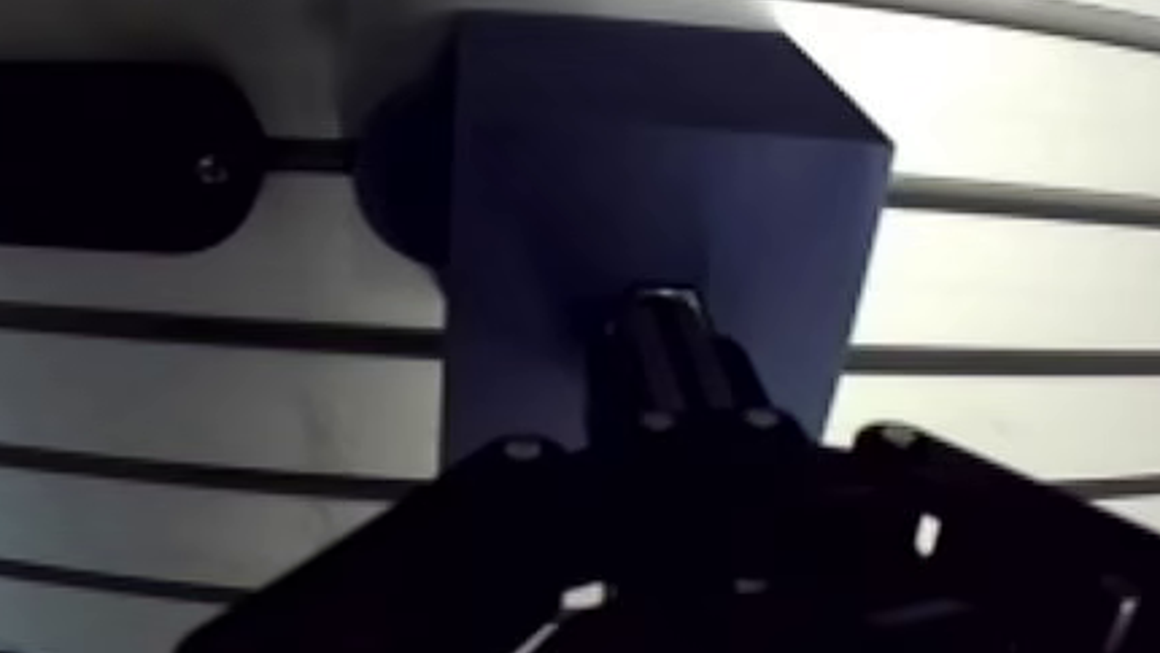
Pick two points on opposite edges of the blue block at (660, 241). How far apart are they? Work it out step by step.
Physical span ≈ 7.3 cm
Edge pixels: (452, 236), (870, 247)
Span in pixels = √((870 − 452)² + (247 − 236)²) = 418 px
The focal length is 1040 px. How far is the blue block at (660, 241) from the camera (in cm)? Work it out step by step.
Distance from the camera = focal length × physical span / span in pixels = 1040 × 7.3 / 418 = 18.2 cm
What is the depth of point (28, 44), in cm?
22.7
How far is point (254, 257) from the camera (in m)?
0.254
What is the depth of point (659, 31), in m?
0.216
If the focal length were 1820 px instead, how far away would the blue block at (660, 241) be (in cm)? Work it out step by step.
Distance from the camera = focal length × physical span / span in pixels = 1820 × 7.3 / 418 = 31.8 cm
